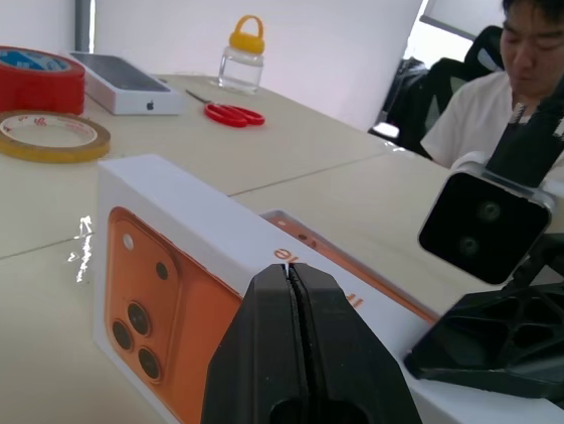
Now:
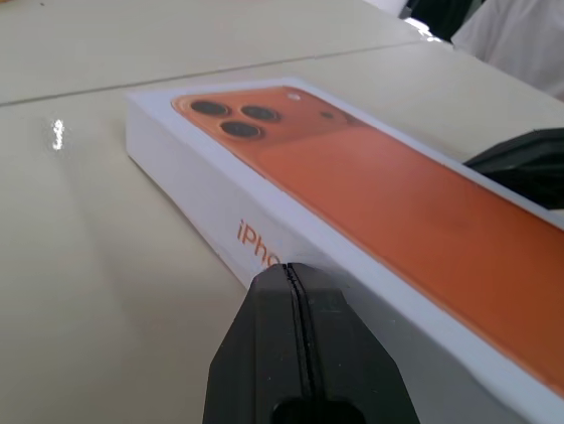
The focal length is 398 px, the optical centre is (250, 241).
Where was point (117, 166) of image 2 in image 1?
hidden
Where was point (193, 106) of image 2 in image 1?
hidden
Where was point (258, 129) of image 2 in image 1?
hidden
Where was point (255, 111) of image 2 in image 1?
hidden
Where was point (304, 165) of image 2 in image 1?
hidden
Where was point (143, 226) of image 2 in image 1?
hidden
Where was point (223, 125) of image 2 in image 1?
hidden
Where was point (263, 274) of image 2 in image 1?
on the gripper
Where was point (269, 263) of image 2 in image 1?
hidden
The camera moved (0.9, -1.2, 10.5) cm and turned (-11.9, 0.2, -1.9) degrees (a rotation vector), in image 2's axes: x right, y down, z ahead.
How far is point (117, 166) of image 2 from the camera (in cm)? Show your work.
Same point in image 1: hidden, so can't triangulate
Depth by eye: about 15.3 cm
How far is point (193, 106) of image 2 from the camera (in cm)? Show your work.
Same point in image 1: hidden, so can't triangulate
Depth by eye: about 15.7 cm
